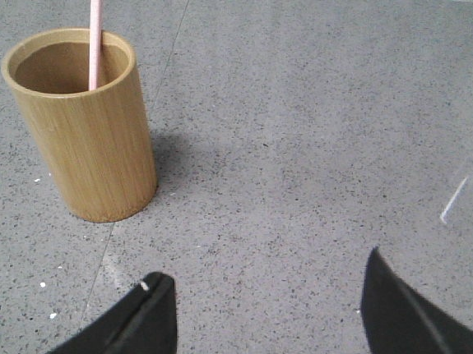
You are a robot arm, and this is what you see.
The gap between the jaw tips and the yellow-brown bamboo cylinder at (83, 123) is about 19.6 cm.
The distance from the camera to the salmon-pink chopstick at (95, 43) is 28.6 cm.
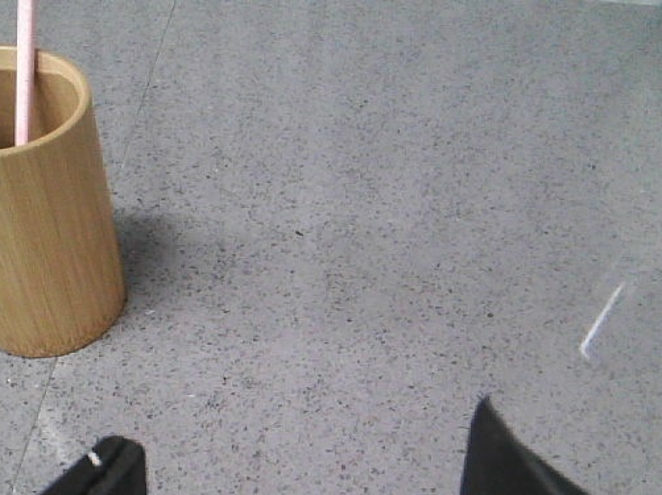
The gap between the jaw tips and the thin salmon-pink chopstick at (23, 74) is about 24.5 cm.
The distance from the camera to the bamboo holder at (9, 196) is 25.8 cm.
